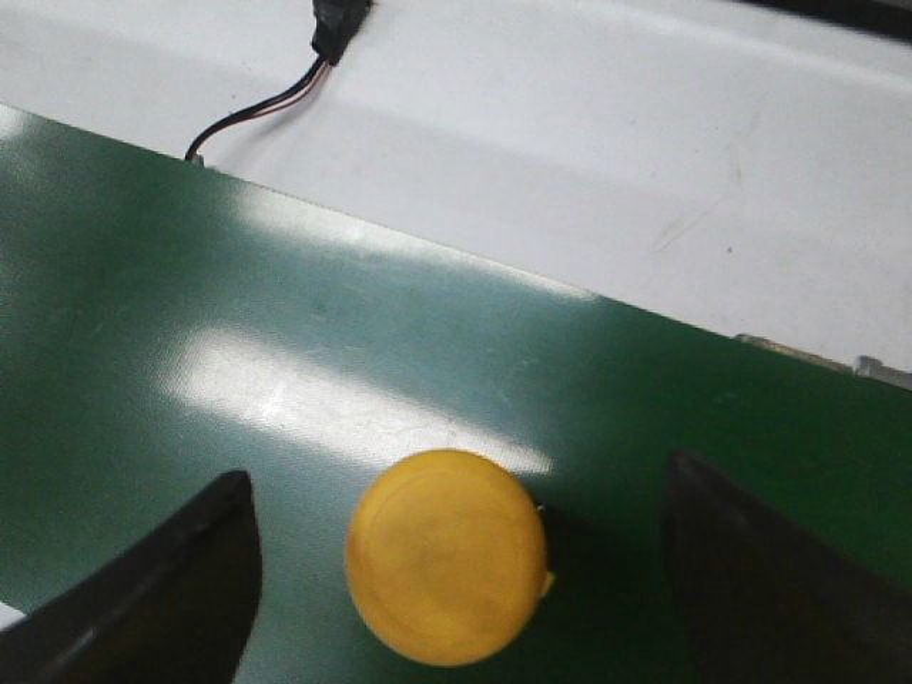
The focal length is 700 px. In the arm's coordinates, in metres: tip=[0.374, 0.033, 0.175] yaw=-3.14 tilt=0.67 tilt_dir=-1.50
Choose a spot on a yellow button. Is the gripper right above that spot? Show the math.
Yellow button: at (445, 547)
Where the gripper would land: (473, 521)
Gap right in the image ≈ -0.005 m
Gap up in the image ≈ -0.005 m
Image right, in the arm's axes = (cos(yaw), sin(yaw)) = (cos(-3.14), sin(-3.14)) = (-1.000, -0.002)
Image up, in the arm's axes = (-sin(yaw), cos(yaw)) = (0.002, -1.000)
Move = gap right * image right + gap up * image up = -0.005 * (-1.000, -0.002) + (-0.005) * (0.002, -1.000) = (0.005, 0.005) m
New position = tip + move = (0.374, 0.033) + (0.005, 0.005) = (0.379, 0.038) m
Length of the move = sqrt(0.005^2 + 0.005^2) = 0.007 m
Lined up (within 0.02 m)? 0.007 < 0.02, so yes
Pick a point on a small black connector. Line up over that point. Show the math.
Small black connector: at (328, 42)
Where the gripper would land: (473, 521)
Gap right in the image ≈ -0.067 m
Gap up in the image ≈ 0.217 m
Image right, in the arm's axes = (cos(yaw), sin(yaw)) = (cos(-3.14), sin(-3.14)) = (-1.000, -0.002)
Image up, in the arm's axes = (-sin(yaw), cos(yaw)) = (0.002, -1.000)
Move = gap right * image right + gap up * image up = -0.067 * (-1.000, -0.002) + 0.217 * (0.002, -1.000) = (0.067, -0.217) m
New position = tip + move = (0.374, 0.033) + (0.067, -0.217) = (0.441, -0.184) m
Length of the move = sqrt(0.067^2 + (-0.217)^2) = 0.227 m
Lined up to begin with (within 0.02 m)? 0.227 >= 0.02, so no
